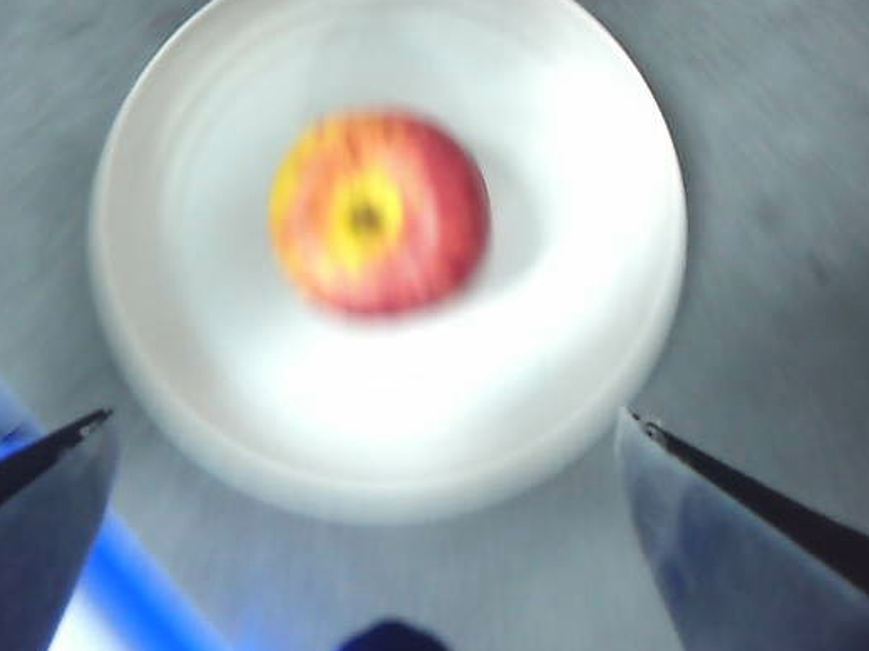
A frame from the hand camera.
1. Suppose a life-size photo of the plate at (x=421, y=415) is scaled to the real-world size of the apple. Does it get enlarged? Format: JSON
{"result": "no"}
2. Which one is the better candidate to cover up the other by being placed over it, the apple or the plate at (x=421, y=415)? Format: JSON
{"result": "the plate"}
